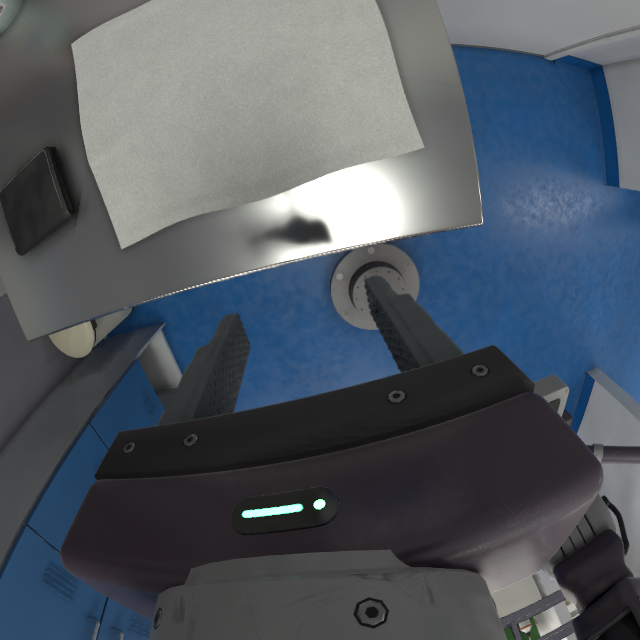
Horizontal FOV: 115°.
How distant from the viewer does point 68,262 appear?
0.287m

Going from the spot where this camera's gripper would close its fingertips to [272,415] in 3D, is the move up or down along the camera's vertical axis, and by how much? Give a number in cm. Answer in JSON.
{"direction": "down", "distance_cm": 2.6}

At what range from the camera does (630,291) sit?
53.54 inches

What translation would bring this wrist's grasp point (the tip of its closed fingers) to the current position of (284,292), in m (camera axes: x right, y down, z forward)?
(-0.133, -0.106, 1.079)

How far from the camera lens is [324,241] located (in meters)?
0.301

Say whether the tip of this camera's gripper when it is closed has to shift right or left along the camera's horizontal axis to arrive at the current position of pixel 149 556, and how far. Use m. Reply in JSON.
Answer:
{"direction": "left", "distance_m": 0.022}

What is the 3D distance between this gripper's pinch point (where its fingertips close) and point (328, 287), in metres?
1.088

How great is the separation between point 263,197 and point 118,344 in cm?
122.5

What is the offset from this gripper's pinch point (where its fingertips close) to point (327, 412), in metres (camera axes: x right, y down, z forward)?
(0.010, 0.024, -0.116)

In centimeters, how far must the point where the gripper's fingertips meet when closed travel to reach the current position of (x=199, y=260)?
17.0

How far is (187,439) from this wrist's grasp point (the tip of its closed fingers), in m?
0.122

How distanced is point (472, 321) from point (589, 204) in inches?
36.46

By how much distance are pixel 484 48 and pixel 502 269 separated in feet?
3.295

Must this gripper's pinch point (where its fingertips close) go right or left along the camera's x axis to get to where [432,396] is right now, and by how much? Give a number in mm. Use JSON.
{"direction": "right", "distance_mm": 33}

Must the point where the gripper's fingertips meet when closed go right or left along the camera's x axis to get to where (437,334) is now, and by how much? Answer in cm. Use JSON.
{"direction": "right", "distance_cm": 4.9}

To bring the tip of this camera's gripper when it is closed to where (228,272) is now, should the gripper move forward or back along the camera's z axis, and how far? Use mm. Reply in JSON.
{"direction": "forward", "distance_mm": 122}

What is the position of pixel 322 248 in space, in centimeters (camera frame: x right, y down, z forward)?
(0.2, -6.9, 30.3)

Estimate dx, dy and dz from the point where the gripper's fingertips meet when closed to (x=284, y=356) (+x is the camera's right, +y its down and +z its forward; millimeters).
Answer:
(-147, 164, 1198)

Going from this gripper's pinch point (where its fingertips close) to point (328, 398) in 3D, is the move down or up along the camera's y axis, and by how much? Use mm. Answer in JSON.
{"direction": "down", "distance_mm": 22}

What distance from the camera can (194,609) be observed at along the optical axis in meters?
0.026
